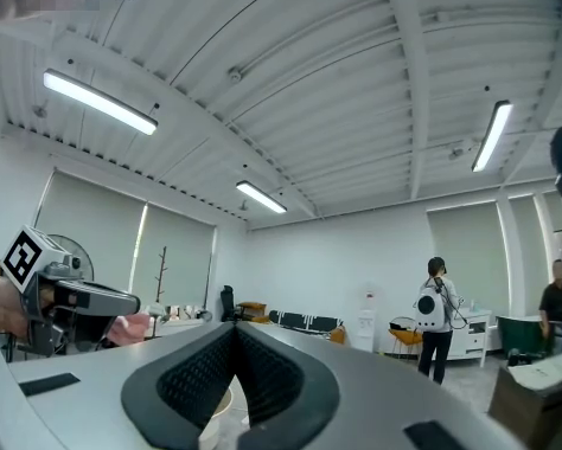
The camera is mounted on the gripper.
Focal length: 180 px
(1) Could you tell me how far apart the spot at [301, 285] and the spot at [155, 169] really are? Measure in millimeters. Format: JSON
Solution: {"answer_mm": 3514}
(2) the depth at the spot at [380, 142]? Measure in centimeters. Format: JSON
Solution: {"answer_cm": 206.2}
